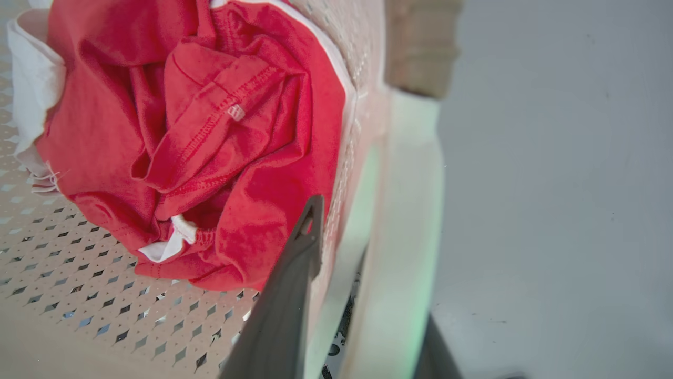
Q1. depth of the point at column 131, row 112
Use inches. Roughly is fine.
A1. It's about 6 inches away.

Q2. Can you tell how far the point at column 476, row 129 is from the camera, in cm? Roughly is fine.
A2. Approximately 42 centimeters.

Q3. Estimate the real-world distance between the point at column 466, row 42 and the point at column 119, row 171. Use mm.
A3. Roughly 459 millimeters in a straight line.

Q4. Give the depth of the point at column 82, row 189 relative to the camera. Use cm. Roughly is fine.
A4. 18 centimeters.

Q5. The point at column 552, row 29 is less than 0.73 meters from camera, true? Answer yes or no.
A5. yes

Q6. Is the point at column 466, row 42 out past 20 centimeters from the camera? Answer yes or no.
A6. yes

